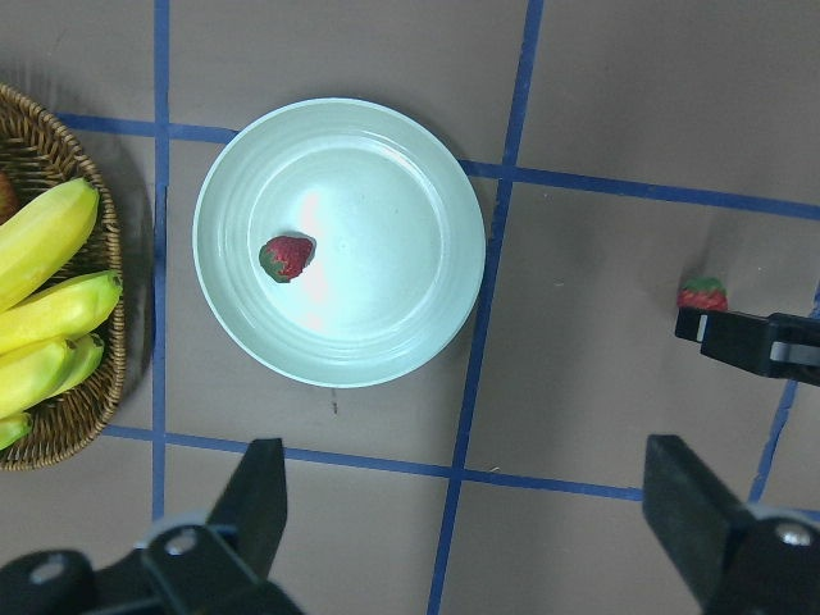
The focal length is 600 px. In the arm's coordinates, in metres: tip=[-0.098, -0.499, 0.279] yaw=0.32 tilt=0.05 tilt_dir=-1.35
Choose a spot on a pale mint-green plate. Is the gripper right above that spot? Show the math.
Pale mint-green plate: at (346, 173)
Going straight down, the gripper lands at: (447, 263)
Gap right in the picture ≈ -0.069 m
Gap up in the picture ≈ 0.063 m
Picture right, in the arm's axes = (cos(yaw), sin(yaw)) = (cos(0.32), sin(0.32)) = (0.949, 0.315)
Picture up, in the arm's axes = (-sin(yaw), cos(yaw)) = (-0.315, 0.949)
Move = gap right × picture right + gap up × picture up = -0.069 × (0.949, 0.315) + 0.063 × (-0.315, 0.949) = (-0.085, 0.038) m
New position = tip + move = (-0.098, -0.499) + (-0.085, 0.038) = (-0.183, -0.461) m
Length of the move = √((-0.085)² + 0.038²) = 0.093 m
Lined up (within 0.02 m)? 0.093 ≥ 0.02, so no
